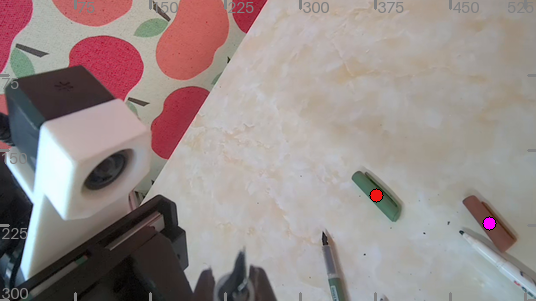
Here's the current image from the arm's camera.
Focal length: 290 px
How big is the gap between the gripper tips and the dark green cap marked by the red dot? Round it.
26 cm
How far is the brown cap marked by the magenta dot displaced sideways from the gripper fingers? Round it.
21 cm right
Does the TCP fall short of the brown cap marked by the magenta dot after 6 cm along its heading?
Yep
